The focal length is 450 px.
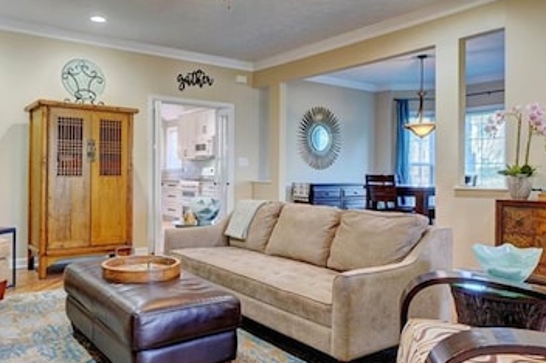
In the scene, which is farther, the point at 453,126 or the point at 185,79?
the point at 185,79

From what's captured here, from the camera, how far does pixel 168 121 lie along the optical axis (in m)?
9.34

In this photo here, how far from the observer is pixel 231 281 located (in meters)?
3.06

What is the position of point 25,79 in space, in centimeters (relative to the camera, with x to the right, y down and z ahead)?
(-272, -111, 463)

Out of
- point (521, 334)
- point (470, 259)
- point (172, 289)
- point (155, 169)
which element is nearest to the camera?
point (521, 334)

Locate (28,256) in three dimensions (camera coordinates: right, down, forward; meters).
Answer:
(-2.67, 0.82, 4.65)

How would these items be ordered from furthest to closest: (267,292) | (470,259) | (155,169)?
(155,169) → (470,259) → (267,292)

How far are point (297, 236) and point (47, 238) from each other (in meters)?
2.51

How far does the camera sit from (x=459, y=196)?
170 inches

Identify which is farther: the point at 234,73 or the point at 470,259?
the point at 234,73

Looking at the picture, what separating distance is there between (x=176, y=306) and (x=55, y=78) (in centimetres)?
381

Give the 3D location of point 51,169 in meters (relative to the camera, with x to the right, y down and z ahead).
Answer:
(-2.20, -0.12, 4.24)

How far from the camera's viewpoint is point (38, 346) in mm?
2608

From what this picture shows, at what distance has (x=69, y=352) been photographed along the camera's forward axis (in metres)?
2.54

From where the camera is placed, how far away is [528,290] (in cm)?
188

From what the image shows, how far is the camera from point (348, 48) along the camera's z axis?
5.38 meters

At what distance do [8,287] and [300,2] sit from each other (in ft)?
12.4

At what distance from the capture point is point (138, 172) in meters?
5.47

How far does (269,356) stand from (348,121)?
609 cm

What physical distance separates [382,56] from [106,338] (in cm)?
408

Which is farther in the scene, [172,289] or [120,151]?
[120,151]

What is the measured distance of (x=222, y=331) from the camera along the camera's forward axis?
2.25 m

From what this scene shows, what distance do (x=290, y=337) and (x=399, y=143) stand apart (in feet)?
21.2
